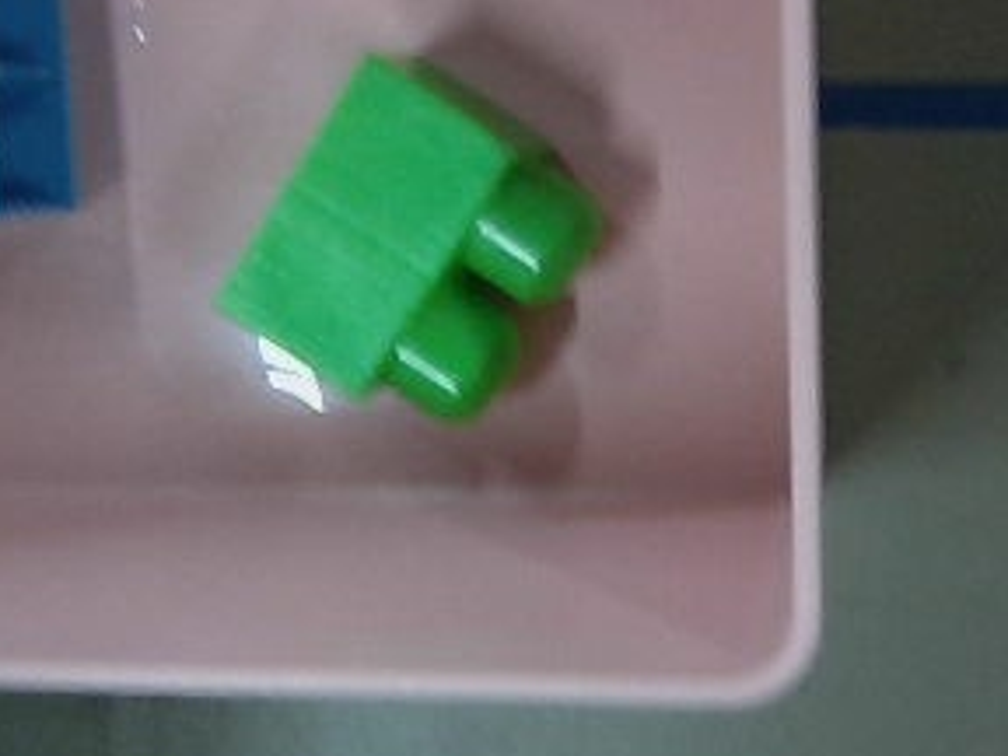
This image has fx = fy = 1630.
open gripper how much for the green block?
5.3 centimetres
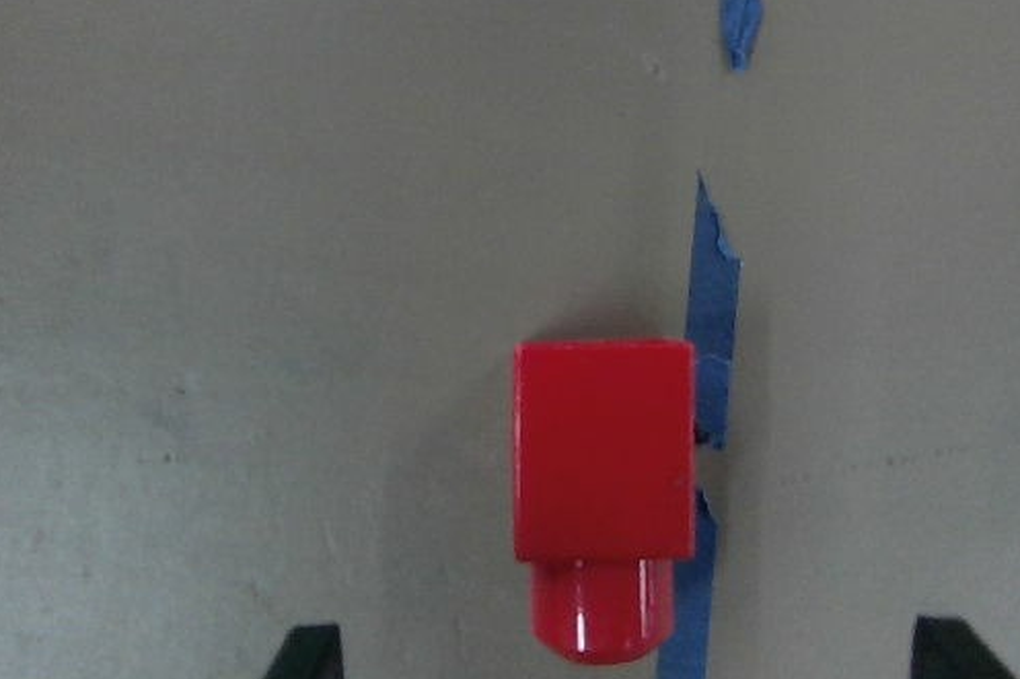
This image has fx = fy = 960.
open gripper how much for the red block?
3.0 centimetres
